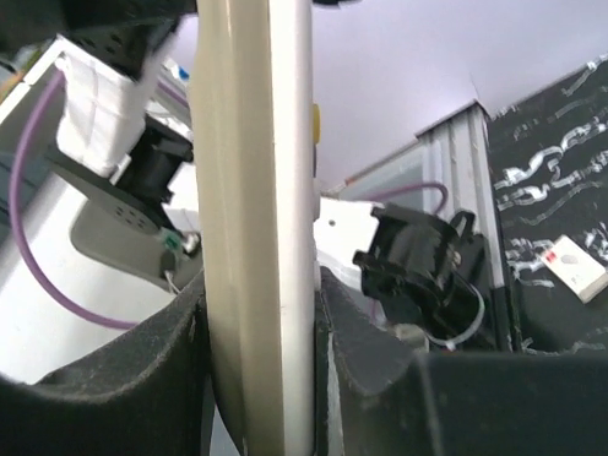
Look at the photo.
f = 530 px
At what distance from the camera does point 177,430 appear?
It's about 3.2 in away.

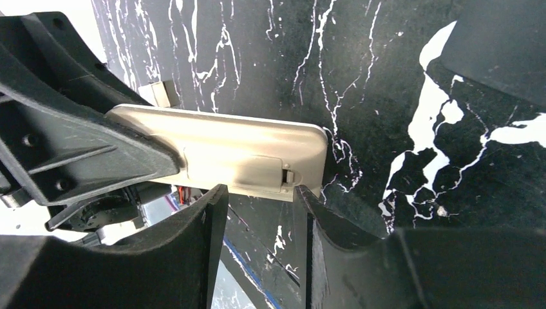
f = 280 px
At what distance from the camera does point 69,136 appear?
It's about 5.9 in away.

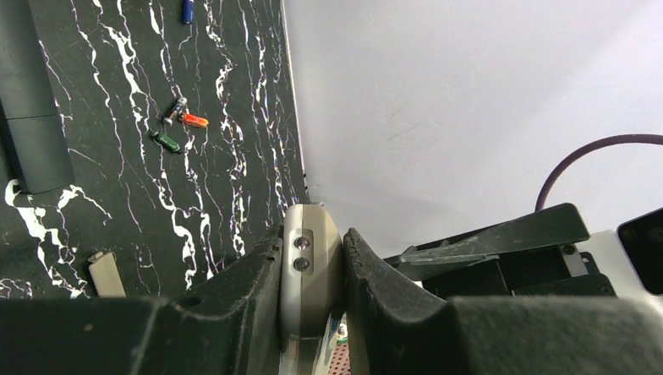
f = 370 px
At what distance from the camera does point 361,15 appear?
It's about 28.0 in away.

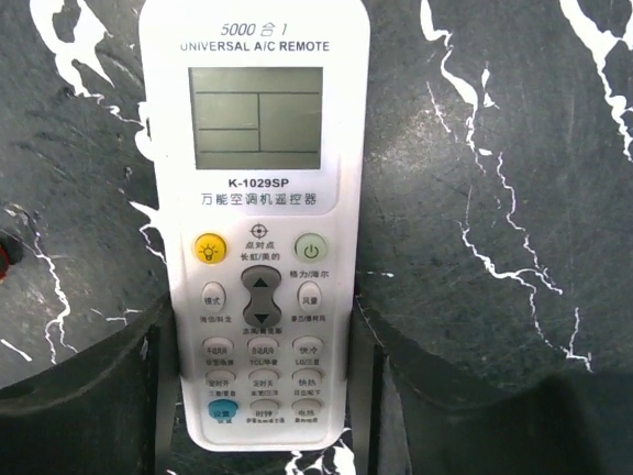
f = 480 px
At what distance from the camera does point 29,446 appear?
It's about 2.2 in away.

